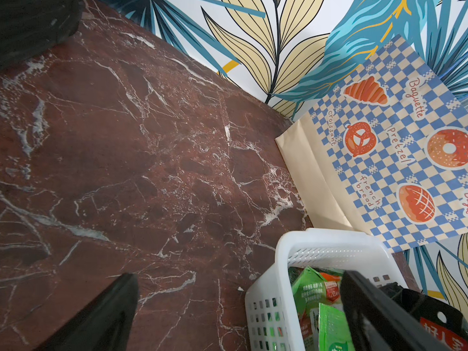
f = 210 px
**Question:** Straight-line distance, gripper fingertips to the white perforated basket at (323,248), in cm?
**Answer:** 19.5 cm

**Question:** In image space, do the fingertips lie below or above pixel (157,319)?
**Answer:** Above

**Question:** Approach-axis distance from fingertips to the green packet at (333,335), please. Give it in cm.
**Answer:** 4.5 cm

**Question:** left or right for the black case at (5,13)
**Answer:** Left

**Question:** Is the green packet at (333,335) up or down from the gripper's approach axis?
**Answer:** Down

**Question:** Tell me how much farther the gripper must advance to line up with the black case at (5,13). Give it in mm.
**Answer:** 150 mm

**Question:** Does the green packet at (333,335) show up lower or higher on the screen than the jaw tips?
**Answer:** Lower

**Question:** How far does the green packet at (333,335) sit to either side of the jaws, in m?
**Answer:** Right 0.087 m

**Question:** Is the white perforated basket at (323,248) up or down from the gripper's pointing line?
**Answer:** Down

